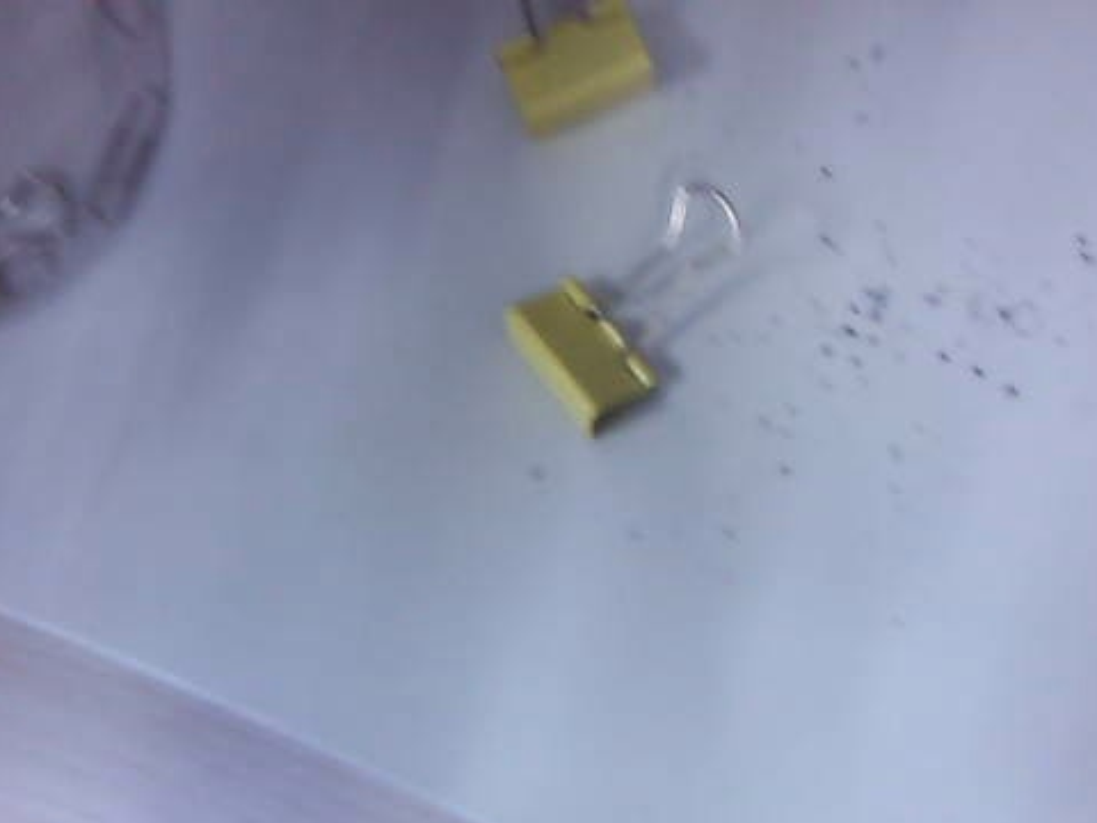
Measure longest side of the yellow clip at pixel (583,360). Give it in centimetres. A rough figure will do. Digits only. 3
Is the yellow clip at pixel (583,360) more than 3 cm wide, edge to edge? Nope
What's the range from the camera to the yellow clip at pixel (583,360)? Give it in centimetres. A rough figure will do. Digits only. 19
